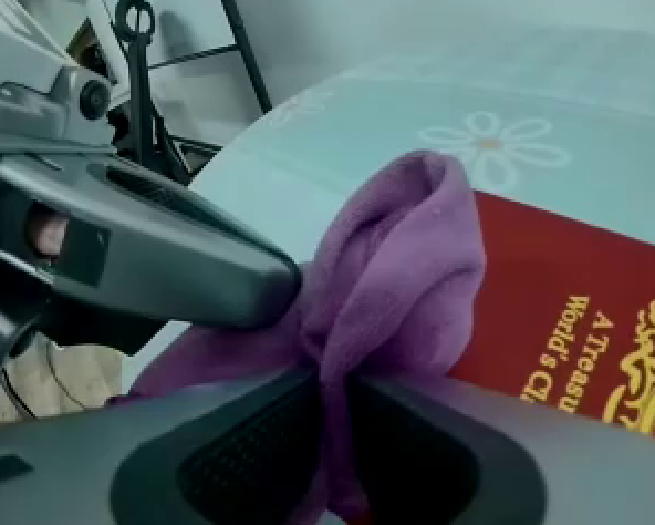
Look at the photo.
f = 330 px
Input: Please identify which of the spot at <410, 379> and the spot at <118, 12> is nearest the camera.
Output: spot at <410, 379>
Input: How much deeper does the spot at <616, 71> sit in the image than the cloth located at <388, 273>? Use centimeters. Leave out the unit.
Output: 21.9
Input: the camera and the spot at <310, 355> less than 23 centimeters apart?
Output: yes
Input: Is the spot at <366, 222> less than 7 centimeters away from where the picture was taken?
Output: no
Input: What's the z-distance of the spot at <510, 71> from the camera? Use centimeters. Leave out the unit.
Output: 40.9
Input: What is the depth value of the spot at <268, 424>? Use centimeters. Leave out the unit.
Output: 8.2
